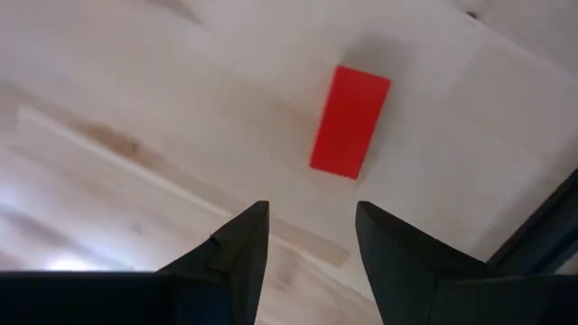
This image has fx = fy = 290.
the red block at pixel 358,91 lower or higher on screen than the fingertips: higher
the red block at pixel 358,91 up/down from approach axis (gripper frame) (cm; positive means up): 3.9
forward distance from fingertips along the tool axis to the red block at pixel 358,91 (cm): 6.4
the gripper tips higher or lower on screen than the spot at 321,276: higher
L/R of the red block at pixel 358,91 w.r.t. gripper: right
